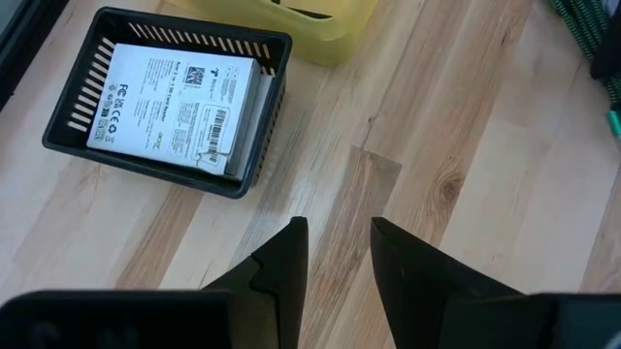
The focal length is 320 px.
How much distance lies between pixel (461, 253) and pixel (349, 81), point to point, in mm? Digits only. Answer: 152
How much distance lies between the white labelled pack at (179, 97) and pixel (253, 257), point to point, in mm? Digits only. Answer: 186
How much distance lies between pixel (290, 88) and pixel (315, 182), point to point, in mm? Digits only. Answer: 81
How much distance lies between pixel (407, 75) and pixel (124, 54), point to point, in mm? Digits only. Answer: 218
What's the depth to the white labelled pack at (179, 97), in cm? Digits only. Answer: 22.4
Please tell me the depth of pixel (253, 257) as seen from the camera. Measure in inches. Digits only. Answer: 3.0
